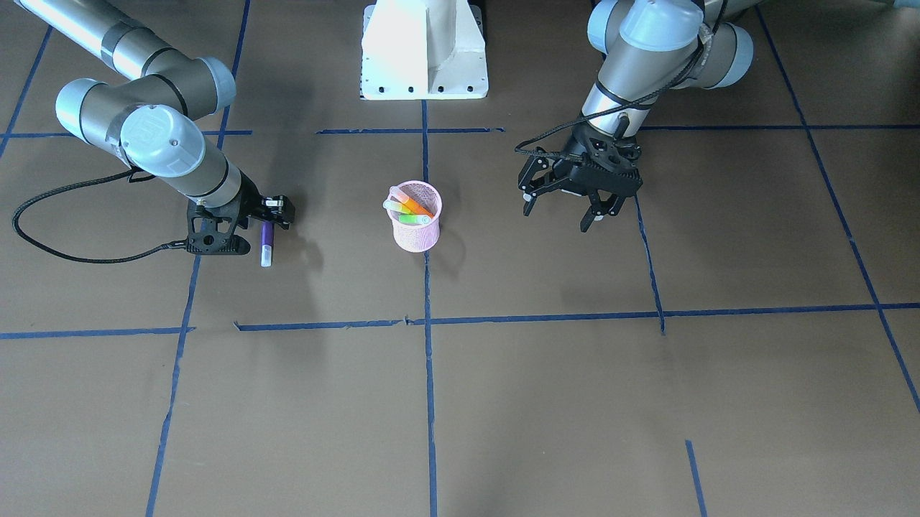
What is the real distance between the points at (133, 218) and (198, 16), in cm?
50.9
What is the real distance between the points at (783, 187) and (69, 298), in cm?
131.1
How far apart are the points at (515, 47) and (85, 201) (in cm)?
90.6
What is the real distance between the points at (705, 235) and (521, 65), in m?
0.521
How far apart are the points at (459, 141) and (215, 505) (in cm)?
73.9
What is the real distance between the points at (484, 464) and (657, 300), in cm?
41.1
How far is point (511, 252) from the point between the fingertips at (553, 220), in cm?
15.6
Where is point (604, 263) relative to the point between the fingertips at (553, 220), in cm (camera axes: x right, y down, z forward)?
11.7, 6.5, 14.5
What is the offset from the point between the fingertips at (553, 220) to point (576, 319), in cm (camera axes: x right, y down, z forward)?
5.8, 16.2, 10.1
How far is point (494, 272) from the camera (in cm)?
87.6
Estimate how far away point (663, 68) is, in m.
0.543
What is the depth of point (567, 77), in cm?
107.1
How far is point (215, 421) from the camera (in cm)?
75.6
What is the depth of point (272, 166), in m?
0.945
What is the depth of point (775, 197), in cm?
96.8
